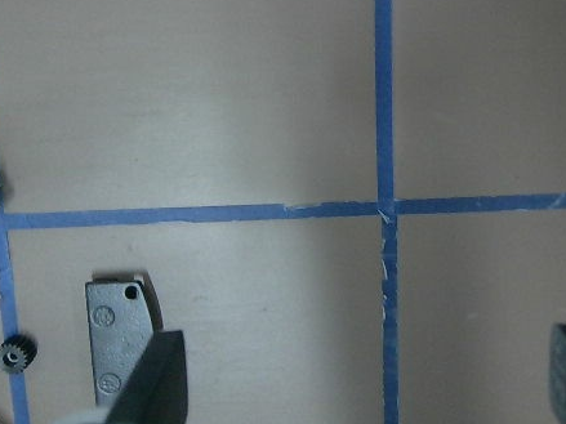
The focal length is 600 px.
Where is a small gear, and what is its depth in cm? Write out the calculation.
Pixel: (17, 353)
Edge pixels: (4, 342), (28, 365)
Apparent size = √((28 - 4)² + (365 - 342)²) = 33 px
True size ≈ 2.1 cm
Depth = focal length · true size / apparent size = 600 · 2.1 / 33 = 38.2 cm
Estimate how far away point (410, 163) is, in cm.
36.2
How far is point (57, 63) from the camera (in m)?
0.352
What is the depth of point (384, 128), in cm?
35.8
